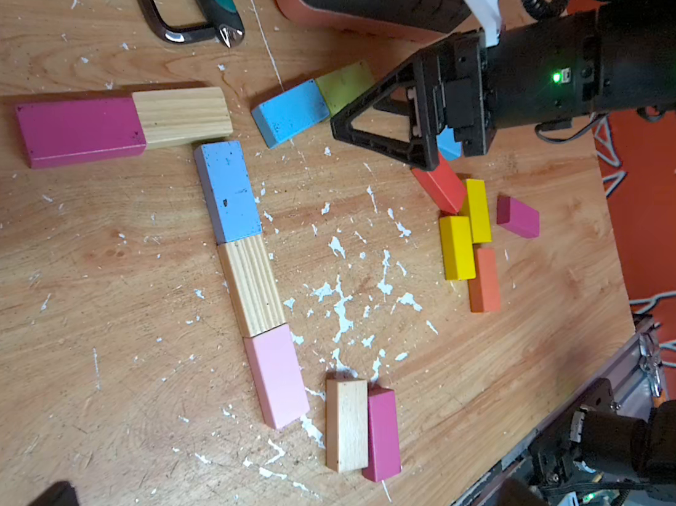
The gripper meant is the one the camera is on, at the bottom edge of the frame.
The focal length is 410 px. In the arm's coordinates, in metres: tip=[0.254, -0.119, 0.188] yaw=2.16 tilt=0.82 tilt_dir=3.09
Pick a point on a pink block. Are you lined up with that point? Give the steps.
Pink block: at (269, 349)
Going straight down, the gripper lands at: (127, 404)
Error right in the image ≈ 0.086 m
Error up in the image ≈ 0.028 m
Image right, in the arm's axes = (cos(yaw), sin(yaw)) = (cos(2.16), sin(2.16)) = (-0.556, 0.831)
Image up, in the arm's axes = (-sin(yaw), cos(yaw)) = (-0.831, -0.556)
Move = error right × image right + error up × image up = 0.086 × (-0.556, 0.831) + 0.028 × (-0.831, -0.556) = (-0.071, 0.056) m
New position = tip + move = (0.254, -0.119) + (-0.071, 0.056) = (0.183, -0.063) m
Length of the move = √((-0.071)² + 0.056²) = 0.090 m
Lined up (within 0.02 m)? 0.090 ≥ 0.02, so no
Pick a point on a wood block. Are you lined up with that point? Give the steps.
Wood block: at (244, 254)
Going straight down, the gripper lands at: (127, 404)
Error right in the image ≈ 0.066 m
Error up in the image ≈ 0.085 m
Image right, in the arm's axes = (cos(yaw), sin(yaw)) = (cos(2.16), sin(2.16)) = (-0.556, 0.831)
Image up, in the arm's axes = (-sin(yaw), cos(yaw)) = (-0.831, -0.556)
Move = error right × image right + error up × image up = 0.066 × (-0.556, 0.831) + 0.085 × (-0.831, -0.556) = (-0.107, 0.008) m
New position = tip + move = (0.254, -0.119) + (-0.107, 0.008) = (0.147, -0.111) m
Length of the move = √((-0.107)² + 0.008²) = 0.107 m
Lined up (within 0.02 m)? 0.107 ≥ 0.02, so no
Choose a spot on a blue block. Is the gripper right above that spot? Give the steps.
Blue block: at (224, 175)
Going straight down, the gripper lands at: (127, 404)
Error right in the image ≈ 0.050 m
Error up in the image ≈ 0.133 m
Image right, in the arm's axes = (cos(yaw), sin(yaw)) = (cos(2.16), sin(2.16)) = (-0.556, 0.831)
Image up, in the arm's axes = (-sin(yaw), cos(yaw)) = (-0.831, -0.556)
Move = error right × image right + error up × image up = 0.050 × (-0.556, 0.831) + 0.133 × (-0.831, -0.556) = (-0.138, -0.032) m
New position = tip + move = (0.254, -0.119) + (-0.138, -0.032) = (0.116, -0.151) m
Length of the move = √((-0.138)² + (-0.032)²) = 0.142 m
Lined up (within 0.02 m)? 0.142 ≥ 0.02, so no
